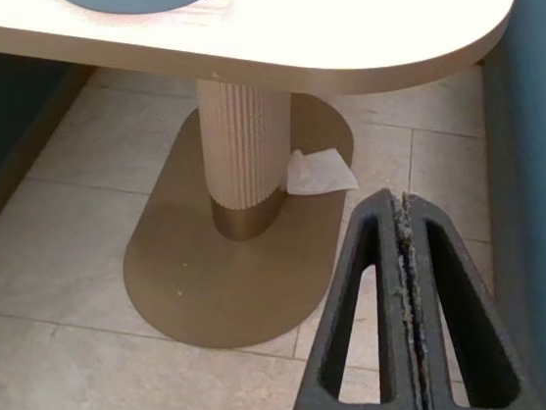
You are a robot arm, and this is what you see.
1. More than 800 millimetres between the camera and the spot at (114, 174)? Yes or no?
Yes.
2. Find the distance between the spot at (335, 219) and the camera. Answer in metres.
The spot at (335, 219) sits about 1.288 metres away.
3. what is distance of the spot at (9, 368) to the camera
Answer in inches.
That's 42.4 inches.
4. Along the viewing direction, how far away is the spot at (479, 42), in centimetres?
Its depth is about 41.6 centimetres.
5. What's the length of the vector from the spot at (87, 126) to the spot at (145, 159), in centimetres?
Roughly 17.9 centimetres.
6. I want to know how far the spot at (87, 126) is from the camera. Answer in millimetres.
Close to 1490 millimetres.
